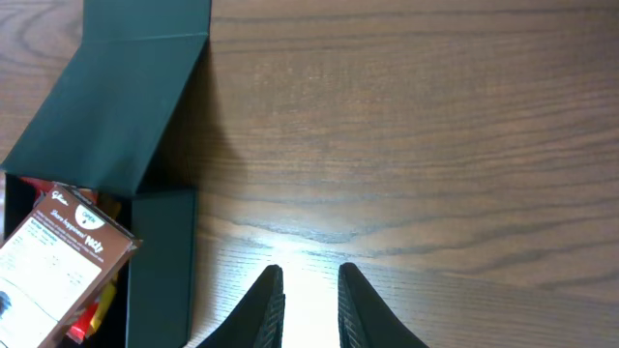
L/R offset to the lid seen at (87, 144) from the tips? (in centimeters) Answer: left: 22.0
Do you need to move left to be aligned with the brown snack carton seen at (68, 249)? (Y/N) Answer: Y
By how much should the gripper move forward to bring its tips level with the lid seen at (87, 144)? (in centimeters) Answer: 22.1
Approach-axis distance from fingertips to the brown snack carton, please. (in centimeters) Answer: 11.8
